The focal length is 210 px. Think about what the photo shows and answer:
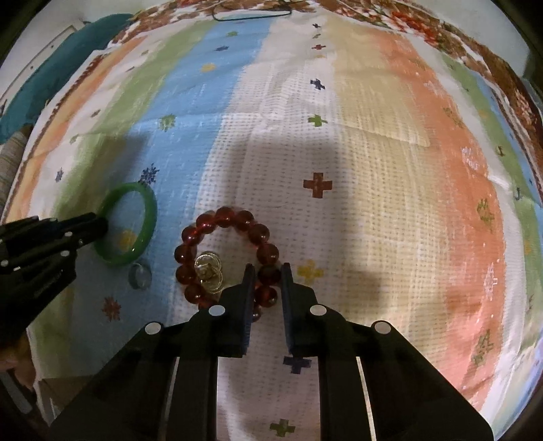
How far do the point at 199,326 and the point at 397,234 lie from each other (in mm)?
133

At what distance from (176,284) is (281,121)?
0.487 ft

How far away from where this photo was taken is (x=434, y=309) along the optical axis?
0.353 ft

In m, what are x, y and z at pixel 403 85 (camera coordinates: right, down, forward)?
(0.169, -0.174, 0.184)

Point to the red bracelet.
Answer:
(224, 254)

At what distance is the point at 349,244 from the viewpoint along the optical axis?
12.6cm

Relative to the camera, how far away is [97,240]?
0.456ft

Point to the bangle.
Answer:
[131,224]

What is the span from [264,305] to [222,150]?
0.118 metres

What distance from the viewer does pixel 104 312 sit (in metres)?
0.118

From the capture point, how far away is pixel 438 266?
0.117 m

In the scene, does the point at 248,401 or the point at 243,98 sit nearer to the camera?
the point at 248,401

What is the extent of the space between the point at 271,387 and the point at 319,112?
0.699ft

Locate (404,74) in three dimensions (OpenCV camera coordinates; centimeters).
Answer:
(19.3, -21.3, 19.7)

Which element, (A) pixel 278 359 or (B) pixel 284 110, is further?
(B) pixel 284 110

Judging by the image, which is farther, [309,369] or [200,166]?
[200,166]

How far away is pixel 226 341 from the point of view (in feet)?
0.213

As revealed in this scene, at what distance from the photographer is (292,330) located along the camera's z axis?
72 mm

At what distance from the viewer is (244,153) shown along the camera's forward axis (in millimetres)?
153
